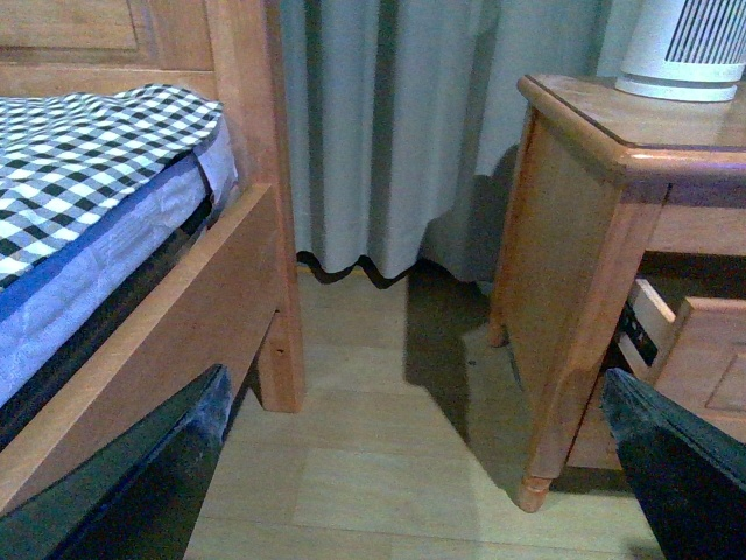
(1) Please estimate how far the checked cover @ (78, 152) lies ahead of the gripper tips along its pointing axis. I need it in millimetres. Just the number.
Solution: 253
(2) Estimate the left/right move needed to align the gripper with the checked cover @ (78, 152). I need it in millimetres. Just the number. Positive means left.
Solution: 217
